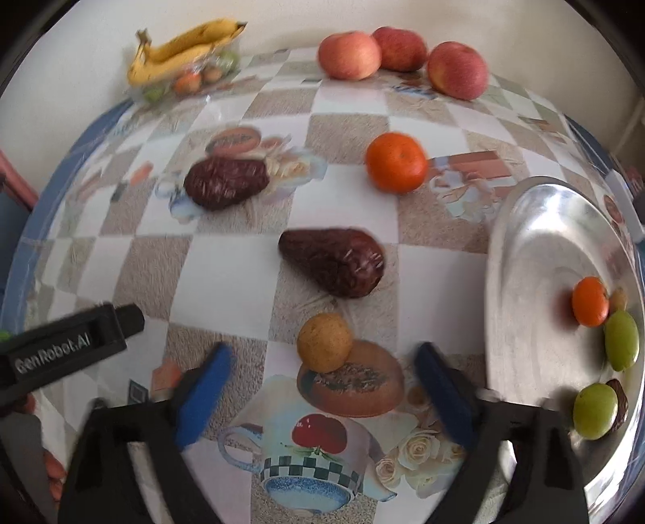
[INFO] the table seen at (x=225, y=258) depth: 14.2 centimetres
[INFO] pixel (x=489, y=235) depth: 13.5 centimetres
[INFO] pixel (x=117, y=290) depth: 14.0 centimetres
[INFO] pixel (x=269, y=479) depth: 9.4 centimetres
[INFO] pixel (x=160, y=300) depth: 13.5 centimetres
